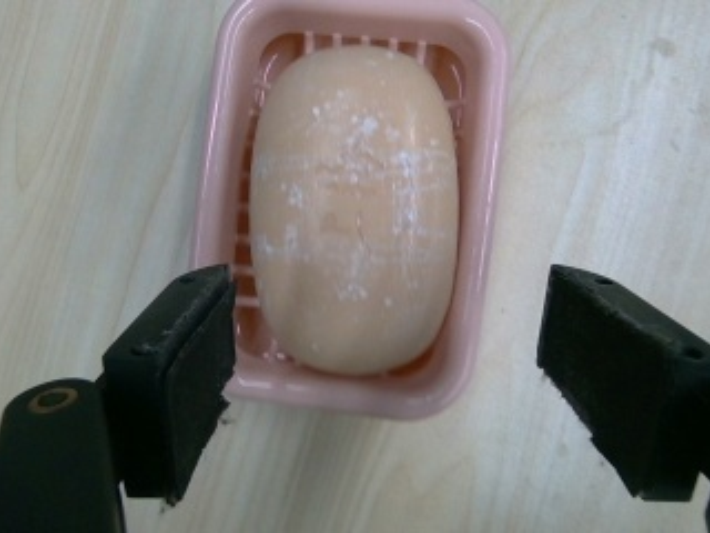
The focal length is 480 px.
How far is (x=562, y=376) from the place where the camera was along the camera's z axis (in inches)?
3.71

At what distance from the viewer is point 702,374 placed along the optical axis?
0.219ft

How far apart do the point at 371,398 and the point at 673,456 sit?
0.259ft

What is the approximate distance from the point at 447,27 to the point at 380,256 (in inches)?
2.75

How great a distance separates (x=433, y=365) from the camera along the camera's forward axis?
14.0 centimetres

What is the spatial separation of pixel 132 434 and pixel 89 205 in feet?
0.435

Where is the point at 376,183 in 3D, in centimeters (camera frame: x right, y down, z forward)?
(0.5, -2.1, 12.3)

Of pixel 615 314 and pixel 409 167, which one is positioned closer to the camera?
pixel 615 314

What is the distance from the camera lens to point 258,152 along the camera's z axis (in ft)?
0.428

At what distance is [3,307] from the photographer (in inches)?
6.90

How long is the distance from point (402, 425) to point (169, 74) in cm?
15.0

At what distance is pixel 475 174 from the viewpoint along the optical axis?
0.447 feet

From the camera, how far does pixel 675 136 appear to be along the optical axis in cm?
16.4

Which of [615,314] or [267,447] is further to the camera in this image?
[267,447]

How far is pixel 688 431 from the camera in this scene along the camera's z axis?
0.070 metres

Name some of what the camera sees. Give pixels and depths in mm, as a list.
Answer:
- pale oval soap [353, 209]: 123 mm

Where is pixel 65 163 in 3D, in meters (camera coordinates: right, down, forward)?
(-0.107, -0.038, 0.174)

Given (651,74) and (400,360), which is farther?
(651,74)
